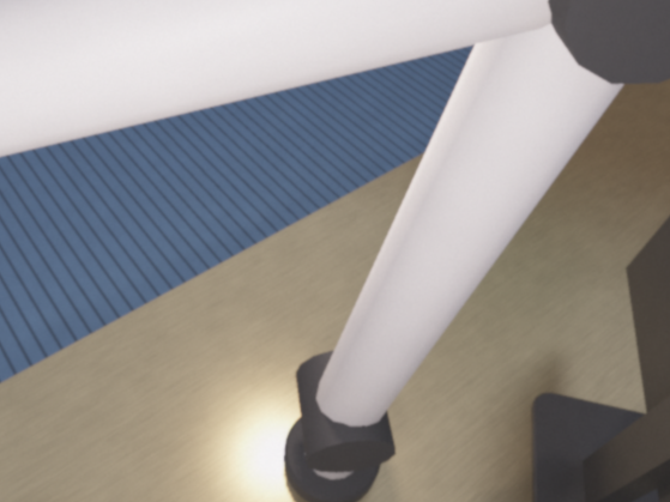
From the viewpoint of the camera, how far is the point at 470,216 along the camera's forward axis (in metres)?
0.295

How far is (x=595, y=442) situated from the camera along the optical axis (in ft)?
2.237

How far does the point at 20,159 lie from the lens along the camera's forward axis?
1.858m

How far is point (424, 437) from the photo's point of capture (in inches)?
26.46

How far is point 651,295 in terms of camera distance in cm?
66.6

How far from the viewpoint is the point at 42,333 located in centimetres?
144.2

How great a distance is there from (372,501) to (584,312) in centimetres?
41.4

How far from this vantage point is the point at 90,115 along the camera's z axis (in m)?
0.217

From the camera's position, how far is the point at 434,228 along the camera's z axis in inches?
12.23

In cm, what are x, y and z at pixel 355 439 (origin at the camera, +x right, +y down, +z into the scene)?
(1.7, 16.2, 47.6)

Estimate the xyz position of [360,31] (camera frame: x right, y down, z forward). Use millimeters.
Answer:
(8, -77, 206)

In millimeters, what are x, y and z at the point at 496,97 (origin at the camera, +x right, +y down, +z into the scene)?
(68, -65, 255)

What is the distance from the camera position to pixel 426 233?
12.46 inches
